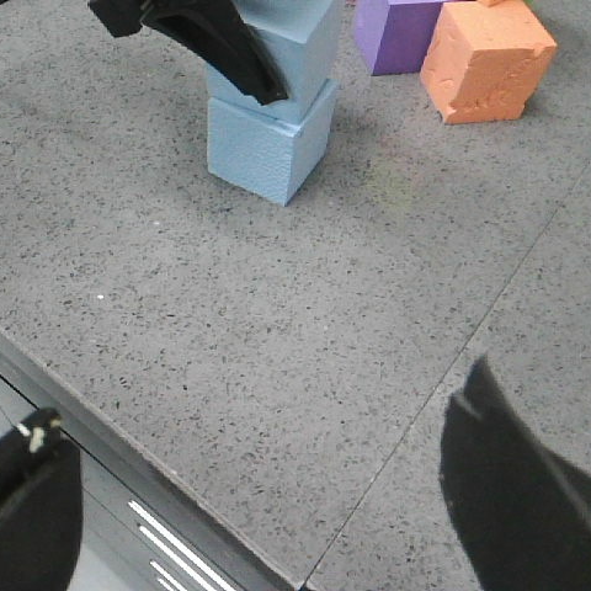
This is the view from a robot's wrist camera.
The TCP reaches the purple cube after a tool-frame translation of 0.105 m to the right, 0.086 m up and 0.392 m forward.
